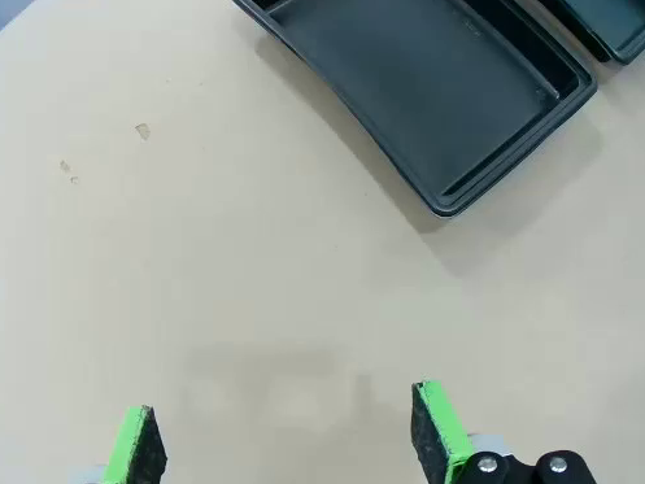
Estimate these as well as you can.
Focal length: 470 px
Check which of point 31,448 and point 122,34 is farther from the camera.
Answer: Point 122,34.
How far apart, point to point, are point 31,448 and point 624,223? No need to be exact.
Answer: About 400 mm.
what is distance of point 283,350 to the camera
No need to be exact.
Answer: About 245 mm.
